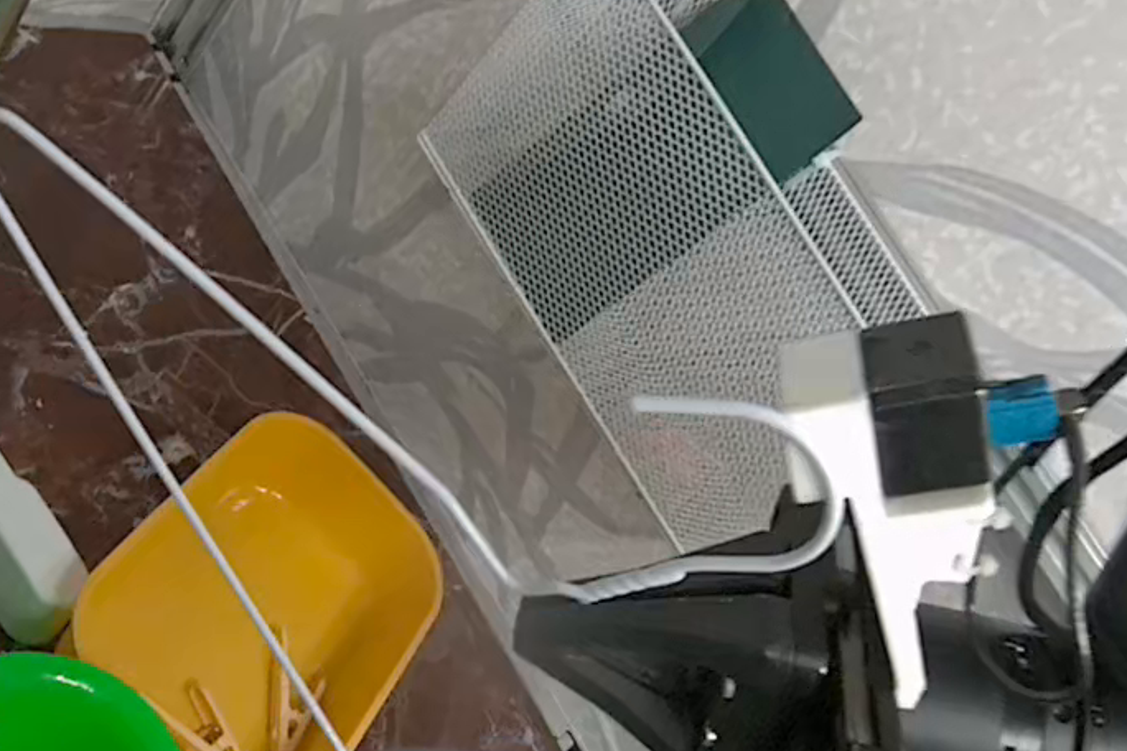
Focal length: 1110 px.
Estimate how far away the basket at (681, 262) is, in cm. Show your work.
True size: about 16.3 cm
Opposite edges: (531, 315), (765, 167)
Size in the image = sqrt((765 - 531)^2 + (315 - 167)^2) = 277 px
Depth = focal length * true size / size in the image = 1110 * 16.3 / 277 = 65.3 cm
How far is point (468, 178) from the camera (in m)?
0.71
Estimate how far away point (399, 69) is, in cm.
85.3
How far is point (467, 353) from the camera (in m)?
0.88
